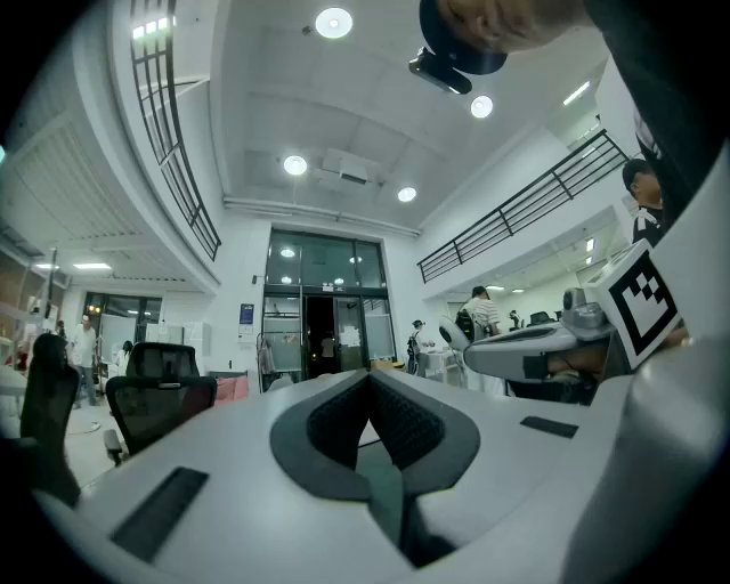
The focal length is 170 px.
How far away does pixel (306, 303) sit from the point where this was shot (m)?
The distance from the camera to pixel (306, 303) is 4.34m.
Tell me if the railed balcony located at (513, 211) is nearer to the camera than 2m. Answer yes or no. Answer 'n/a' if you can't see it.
No.
